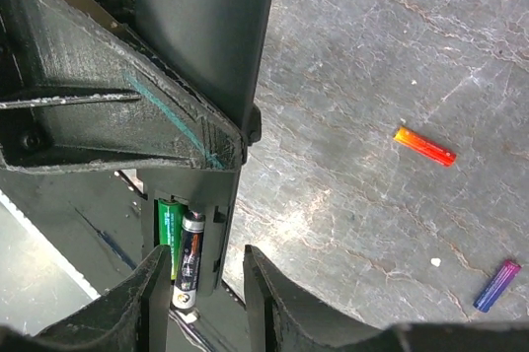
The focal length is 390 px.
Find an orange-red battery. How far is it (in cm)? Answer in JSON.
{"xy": [407, 137], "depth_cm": 26.5}
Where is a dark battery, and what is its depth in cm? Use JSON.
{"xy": [186, 287], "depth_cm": 16.3}
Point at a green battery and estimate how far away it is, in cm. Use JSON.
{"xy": [170, 211], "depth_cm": 14.8}
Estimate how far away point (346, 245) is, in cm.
31.0
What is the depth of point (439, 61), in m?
0.254
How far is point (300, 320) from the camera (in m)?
0.077
